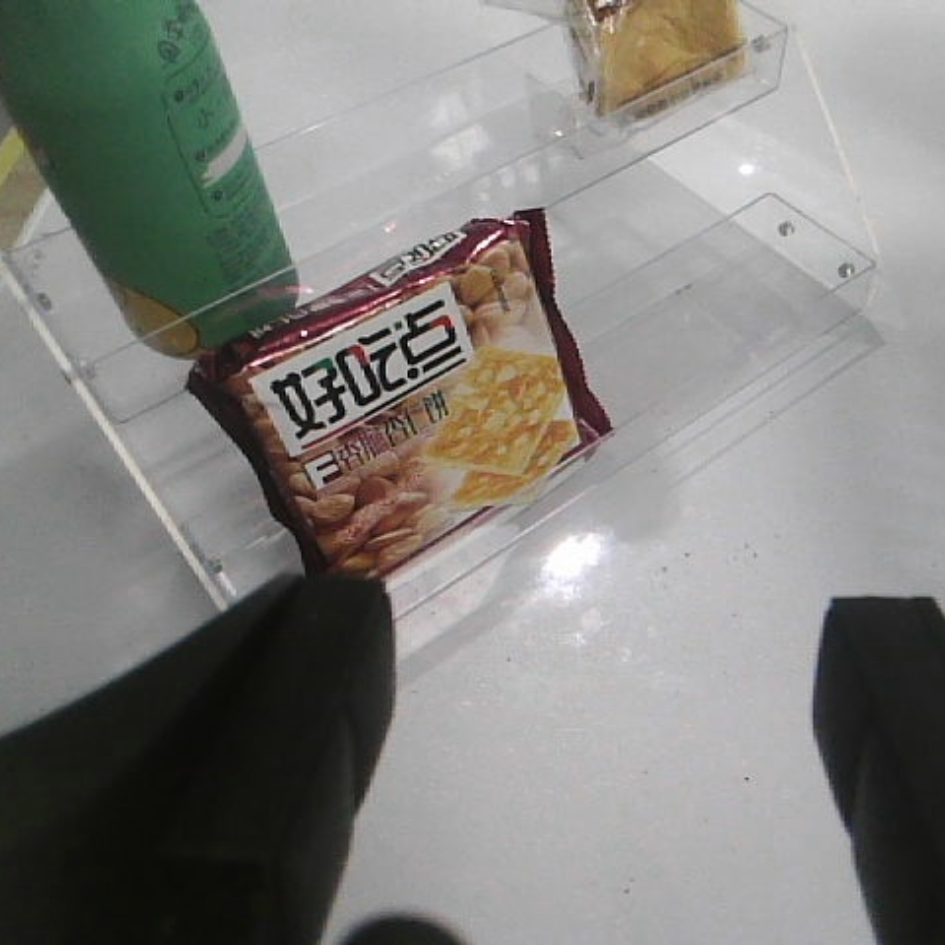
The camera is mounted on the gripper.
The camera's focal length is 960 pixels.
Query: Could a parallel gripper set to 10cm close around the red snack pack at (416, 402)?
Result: No.
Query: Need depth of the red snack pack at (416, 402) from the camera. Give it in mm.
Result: 369mm.
